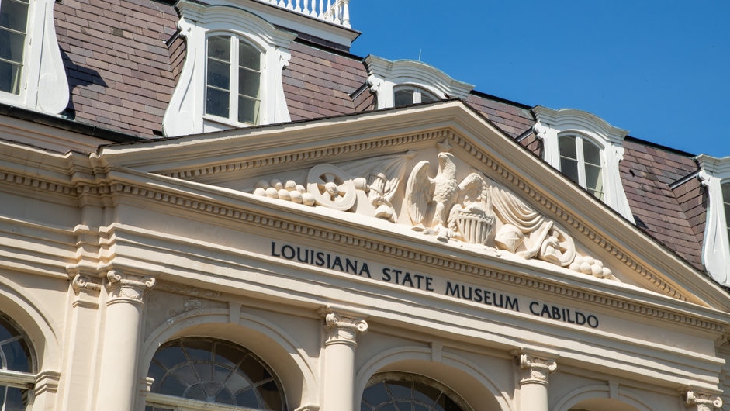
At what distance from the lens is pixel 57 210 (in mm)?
20155

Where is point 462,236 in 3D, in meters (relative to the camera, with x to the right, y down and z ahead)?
(1.65, 0.52, 22.85)

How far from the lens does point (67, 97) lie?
68.4ft

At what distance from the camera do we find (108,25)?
75.0 feet

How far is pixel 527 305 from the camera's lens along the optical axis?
23087 millimetres

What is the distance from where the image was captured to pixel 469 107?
922 inches

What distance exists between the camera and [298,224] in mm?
21194

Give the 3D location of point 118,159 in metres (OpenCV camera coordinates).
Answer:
(-3.63, -0.68, 19.93)

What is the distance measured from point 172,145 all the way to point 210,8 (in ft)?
11.4

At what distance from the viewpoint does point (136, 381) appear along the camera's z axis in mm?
19234

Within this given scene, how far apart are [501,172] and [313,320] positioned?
470 centimetres

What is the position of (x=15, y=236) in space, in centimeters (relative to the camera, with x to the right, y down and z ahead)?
(-507, 44, 1969)

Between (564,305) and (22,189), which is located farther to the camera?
(564,305)

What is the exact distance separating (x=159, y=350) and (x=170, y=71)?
496 centimetres

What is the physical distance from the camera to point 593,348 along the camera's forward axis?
23.4 metres

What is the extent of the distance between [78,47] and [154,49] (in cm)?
151

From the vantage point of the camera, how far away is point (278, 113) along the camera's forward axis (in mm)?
22765

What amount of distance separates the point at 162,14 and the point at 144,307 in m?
6.35

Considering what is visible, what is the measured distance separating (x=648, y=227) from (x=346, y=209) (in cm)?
734

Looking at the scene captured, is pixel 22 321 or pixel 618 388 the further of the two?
pixel 618 388
